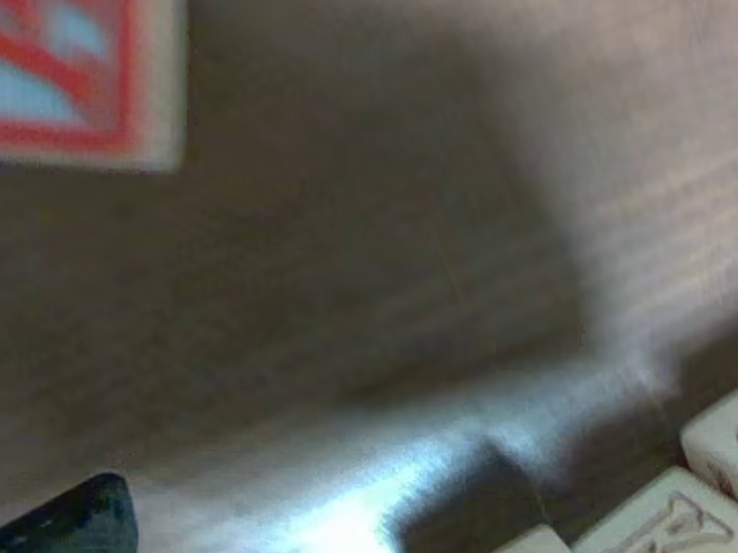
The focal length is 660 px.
**From where this photo was taken, how far away is the spot at (37, 19)?**
74 mm

**From this vantage point, how far off is the spot at (661, 517)?**
115 mm

**Give the depth of the spot at (643, 7) relative to the camera.**
115 mm

**Where along the depth axis is the spot at (206, 116), counting from the camera?**
107 mm

**So how far away from us is the spot at (234, 228) in this picture?**
109 mm

**The spot at (135, 452): less than 150 mm from camera?**
yep

**What distance separates the spot at (452, 139) from the camera?**
113 mm

